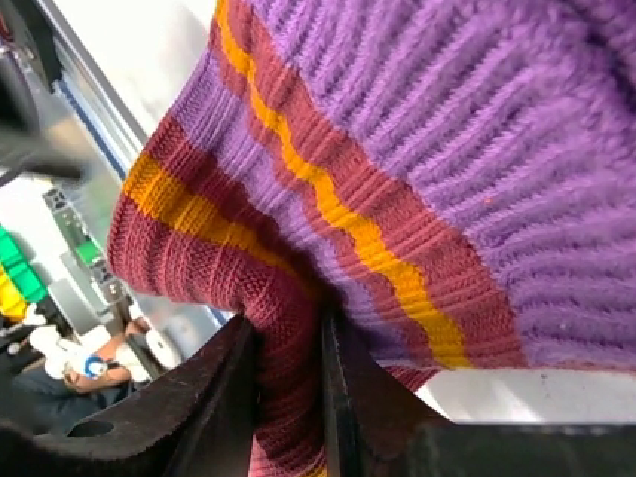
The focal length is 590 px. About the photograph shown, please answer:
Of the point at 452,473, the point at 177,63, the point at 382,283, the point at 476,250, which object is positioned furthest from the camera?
the point at 177,63

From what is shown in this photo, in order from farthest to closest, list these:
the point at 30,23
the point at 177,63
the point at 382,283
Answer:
the point at 30,23
the point at 177,63
the point at 382,283

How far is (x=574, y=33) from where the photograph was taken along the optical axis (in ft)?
0.211

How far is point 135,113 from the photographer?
281 mm

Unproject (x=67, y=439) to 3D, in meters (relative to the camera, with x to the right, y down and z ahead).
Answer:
(-0.029, 0.023, 0.067)

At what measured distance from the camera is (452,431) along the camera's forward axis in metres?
0.035

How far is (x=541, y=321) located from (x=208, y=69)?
7.9cm

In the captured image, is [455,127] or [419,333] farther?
[419,333]

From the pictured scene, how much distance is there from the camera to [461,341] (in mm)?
106

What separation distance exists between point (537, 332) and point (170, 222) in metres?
0.082

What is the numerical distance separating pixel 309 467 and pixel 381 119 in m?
0.090

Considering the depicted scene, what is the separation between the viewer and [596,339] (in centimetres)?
8.3

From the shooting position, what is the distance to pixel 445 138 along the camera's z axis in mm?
83

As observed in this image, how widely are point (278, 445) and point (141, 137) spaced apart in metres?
0.202

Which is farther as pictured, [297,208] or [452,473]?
[297,208]

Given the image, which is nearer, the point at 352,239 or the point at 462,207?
the point at 462,207

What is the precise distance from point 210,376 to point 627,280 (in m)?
0.063

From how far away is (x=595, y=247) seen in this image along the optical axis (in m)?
0.075

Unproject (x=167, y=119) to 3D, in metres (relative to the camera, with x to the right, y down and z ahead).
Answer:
(-0.033, -0.026, 0.129)

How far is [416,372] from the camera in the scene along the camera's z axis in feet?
0.440

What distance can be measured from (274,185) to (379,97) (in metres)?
0.041

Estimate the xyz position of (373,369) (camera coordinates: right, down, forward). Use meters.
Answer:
(0.009, 0.022, 0.099)

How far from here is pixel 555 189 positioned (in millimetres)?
74
